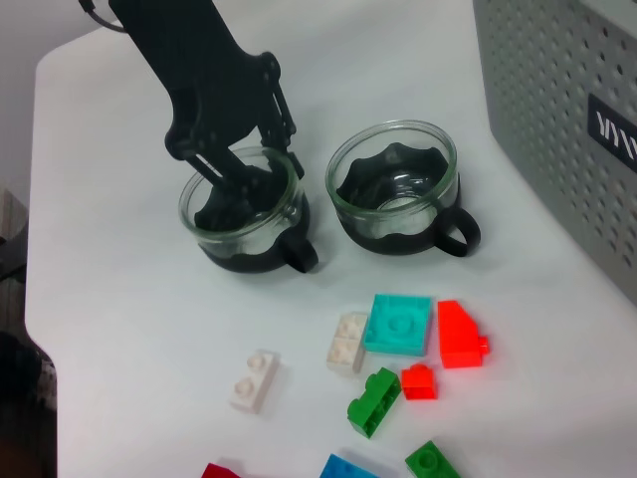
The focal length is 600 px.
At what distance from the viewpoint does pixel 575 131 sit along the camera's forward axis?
0.262 metres

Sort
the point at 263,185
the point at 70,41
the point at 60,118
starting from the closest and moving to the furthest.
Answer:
the point at 263,185, the point at 60,118, the point at 70,41

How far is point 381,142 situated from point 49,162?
32.2 cm

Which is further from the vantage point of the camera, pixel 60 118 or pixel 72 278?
pixel 60 118

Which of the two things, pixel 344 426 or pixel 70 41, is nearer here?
pixel 344 426

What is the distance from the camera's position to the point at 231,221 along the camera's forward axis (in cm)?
36.0

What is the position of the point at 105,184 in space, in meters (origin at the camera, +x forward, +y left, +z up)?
(0.487, 0.176, 0.046)

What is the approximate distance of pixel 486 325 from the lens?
1.028 ft

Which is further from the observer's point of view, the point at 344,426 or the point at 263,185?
the point at 263,185

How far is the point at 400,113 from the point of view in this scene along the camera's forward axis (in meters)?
0.435

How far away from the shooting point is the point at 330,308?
0.348 metres

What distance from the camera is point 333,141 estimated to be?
0.437 m

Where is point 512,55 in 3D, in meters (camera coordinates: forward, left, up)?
(0.292, -0.090, 0.090)

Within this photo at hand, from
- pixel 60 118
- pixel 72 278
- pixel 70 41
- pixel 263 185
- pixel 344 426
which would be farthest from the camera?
pixel 70 41

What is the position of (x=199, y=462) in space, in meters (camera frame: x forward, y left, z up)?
(0.313, 0.064, -0.113)

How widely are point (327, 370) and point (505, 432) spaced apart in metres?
0.095

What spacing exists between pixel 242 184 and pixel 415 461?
0.175 metres

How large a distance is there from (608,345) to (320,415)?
144mm

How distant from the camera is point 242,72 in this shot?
0.329 m

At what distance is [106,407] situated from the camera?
0.351 meters

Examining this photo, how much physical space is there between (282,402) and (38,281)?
227mm

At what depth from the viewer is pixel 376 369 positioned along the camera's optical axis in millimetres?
316

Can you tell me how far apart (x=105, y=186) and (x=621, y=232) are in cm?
37.9
